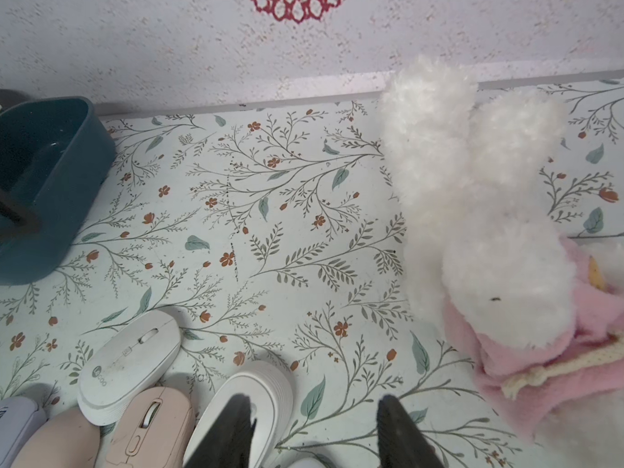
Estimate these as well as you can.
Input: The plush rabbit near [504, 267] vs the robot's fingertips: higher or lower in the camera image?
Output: higher
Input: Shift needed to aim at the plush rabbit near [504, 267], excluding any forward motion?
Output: right: 77 millimetres, then up: 23 millimetres
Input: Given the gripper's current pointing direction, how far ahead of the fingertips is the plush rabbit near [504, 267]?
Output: 45 millimetres
